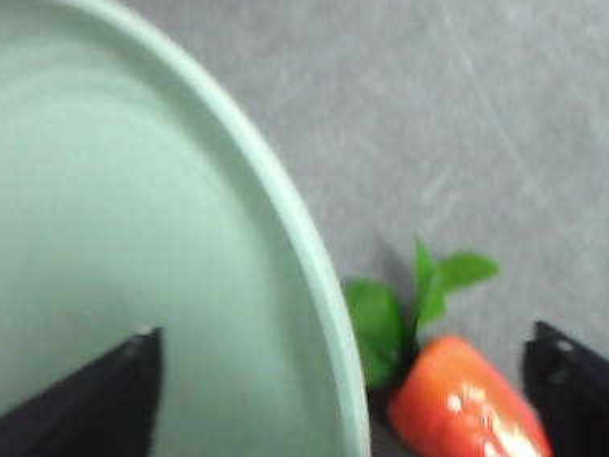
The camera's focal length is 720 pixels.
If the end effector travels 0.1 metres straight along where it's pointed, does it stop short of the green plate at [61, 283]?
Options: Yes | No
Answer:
No
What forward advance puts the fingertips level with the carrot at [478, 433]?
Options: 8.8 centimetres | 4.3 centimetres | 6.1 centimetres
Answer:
8.8 centimetres
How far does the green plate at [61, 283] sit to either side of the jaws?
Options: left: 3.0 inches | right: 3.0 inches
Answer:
left: 3.0 inches
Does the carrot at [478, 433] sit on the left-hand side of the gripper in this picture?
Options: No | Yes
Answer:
No
